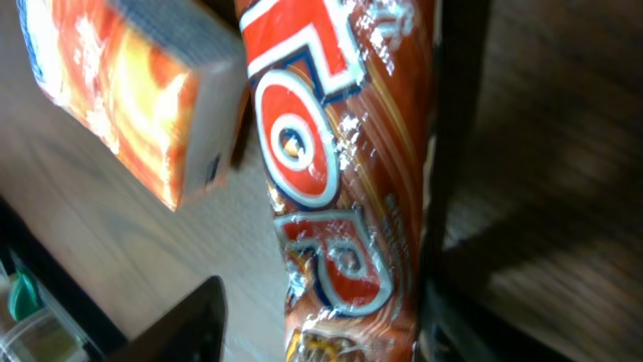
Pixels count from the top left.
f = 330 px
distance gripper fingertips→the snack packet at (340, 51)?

69 millimeters

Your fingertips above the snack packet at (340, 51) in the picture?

no

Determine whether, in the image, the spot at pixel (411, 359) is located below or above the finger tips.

below

